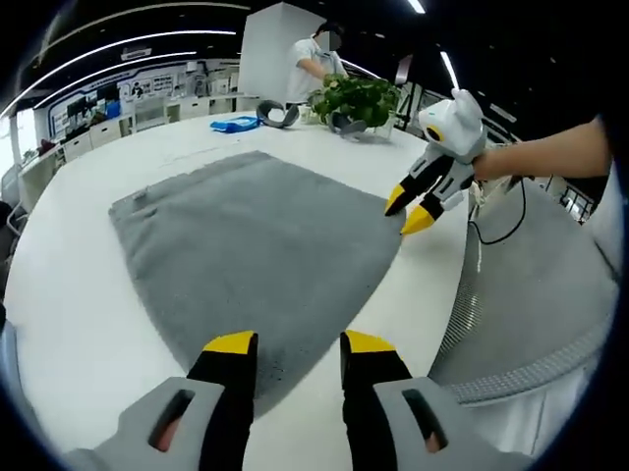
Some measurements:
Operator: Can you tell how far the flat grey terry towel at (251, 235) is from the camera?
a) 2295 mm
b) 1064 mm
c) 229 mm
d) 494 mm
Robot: c)
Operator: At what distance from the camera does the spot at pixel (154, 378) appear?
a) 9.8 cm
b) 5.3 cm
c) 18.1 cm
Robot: a)
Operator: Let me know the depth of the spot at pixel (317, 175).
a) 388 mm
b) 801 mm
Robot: a)
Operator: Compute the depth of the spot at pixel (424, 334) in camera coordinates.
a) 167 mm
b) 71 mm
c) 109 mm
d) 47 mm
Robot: a)
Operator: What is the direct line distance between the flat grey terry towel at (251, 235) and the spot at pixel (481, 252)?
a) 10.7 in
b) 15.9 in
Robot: b)
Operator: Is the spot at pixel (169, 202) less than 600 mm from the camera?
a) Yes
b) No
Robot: a)
